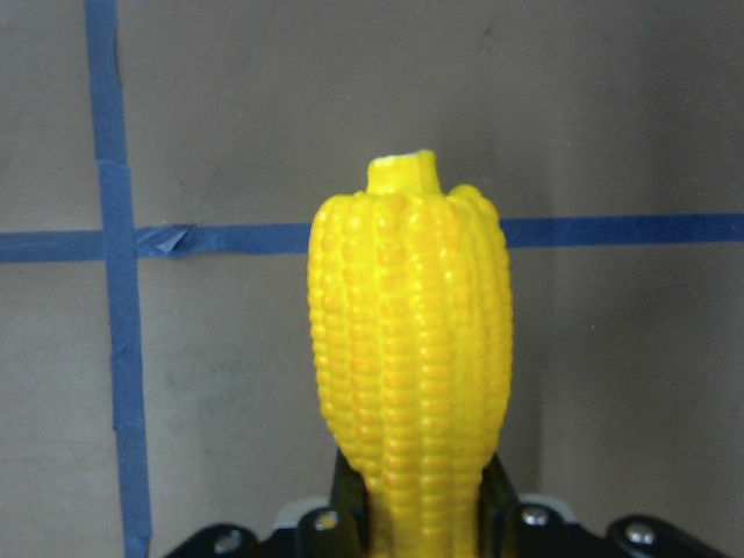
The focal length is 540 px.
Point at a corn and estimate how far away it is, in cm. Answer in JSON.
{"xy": [409, 291], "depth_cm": 12.7}
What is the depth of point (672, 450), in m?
0.195
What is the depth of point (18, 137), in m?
0.173
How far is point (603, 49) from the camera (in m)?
0.179
